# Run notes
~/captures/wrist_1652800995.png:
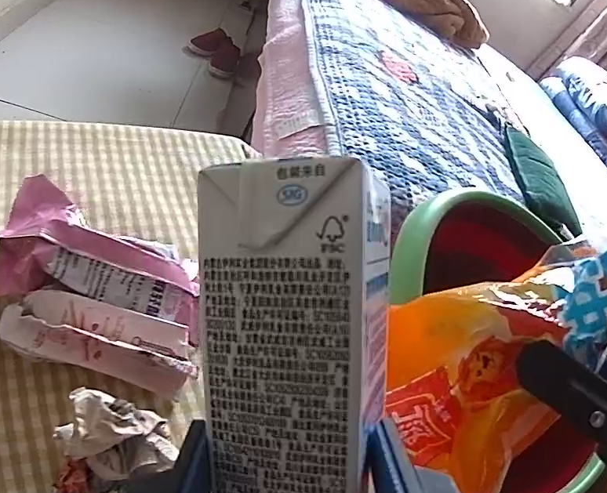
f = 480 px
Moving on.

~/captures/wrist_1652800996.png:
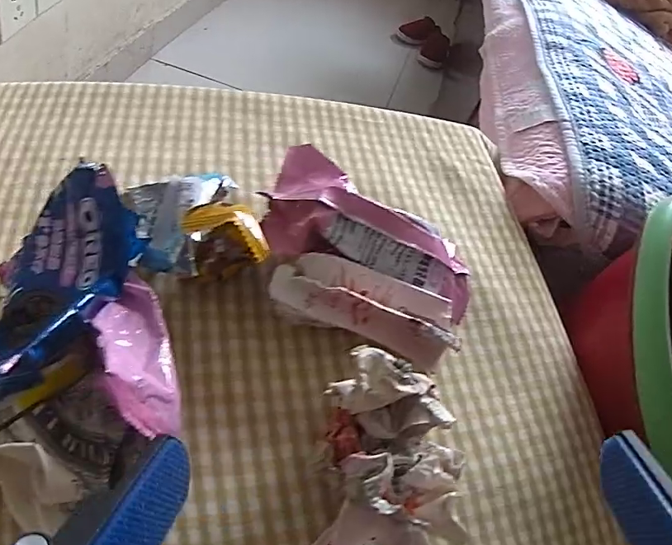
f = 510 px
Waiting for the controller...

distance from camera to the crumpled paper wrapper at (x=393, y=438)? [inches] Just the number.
8.9
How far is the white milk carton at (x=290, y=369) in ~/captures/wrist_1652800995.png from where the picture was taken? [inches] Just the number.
3.8
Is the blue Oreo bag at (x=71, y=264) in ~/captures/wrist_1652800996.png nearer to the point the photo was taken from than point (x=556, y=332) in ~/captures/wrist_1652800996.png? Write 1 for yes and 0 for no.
1
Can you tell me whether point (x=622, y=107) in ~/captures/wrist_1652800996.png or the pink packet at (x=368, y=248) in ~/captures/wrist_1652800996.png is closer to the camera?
pink packet at (x=368, y=248) in ~/captures/wrist_1652800996.png
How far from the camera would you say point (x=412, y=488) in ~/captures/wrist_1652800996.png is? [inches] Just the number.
8.0
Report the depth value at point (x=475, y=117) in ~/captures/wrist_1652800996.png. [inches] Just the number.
32.7
